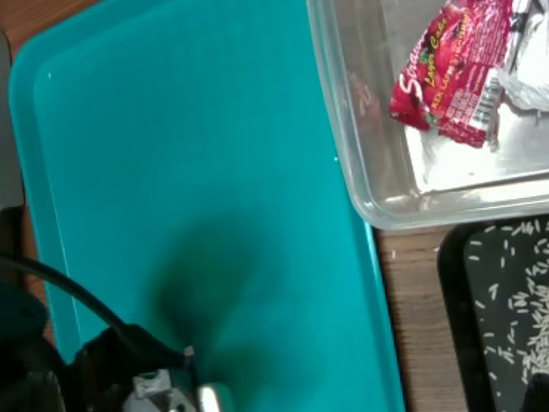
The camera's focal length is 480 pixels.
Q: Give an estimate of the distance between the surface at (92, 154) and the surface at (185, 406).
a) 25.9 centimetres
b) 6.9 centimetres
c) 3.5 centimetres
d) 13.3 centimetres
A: a)
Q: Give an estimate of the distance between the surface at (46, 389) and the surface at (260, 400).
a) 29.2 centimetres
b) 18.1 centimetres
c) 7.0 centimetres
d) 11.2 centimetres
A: a)
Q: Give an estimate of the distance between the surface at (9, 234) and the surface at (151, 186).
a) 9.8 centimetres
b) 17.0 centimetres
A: b)
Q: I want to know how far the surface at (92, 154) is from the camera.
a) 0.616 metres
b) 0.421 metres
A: b)
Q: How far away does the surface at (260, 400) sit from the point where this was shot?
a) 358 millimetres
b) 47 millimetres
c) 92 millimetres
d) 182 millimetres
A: a)
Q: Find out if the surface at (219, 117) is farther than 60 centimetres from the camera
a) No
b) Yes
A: a)
